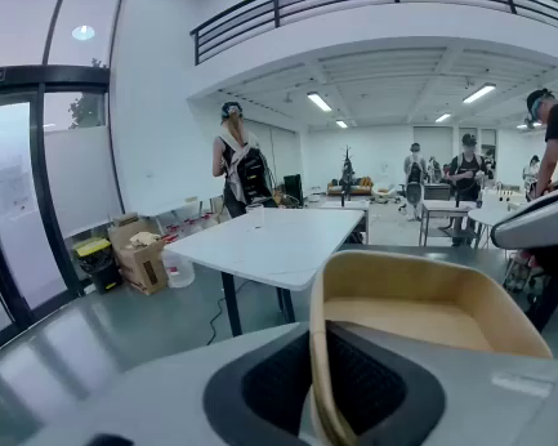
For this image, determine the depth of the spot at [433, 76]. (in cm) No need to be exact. Estimated at 211 cm.
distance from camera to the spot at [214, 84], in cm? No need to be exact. Its depth is about 250 cm.
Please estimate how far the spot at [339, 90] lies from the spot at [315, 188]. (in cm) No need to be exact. That's roughly 321 cm.
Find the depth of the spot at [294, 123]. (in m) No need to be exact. Maybe 5.70 m.
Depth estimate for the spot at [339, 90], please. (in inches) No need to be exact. 143 in from the camera.
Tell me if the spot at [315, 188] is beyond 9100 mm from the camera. no
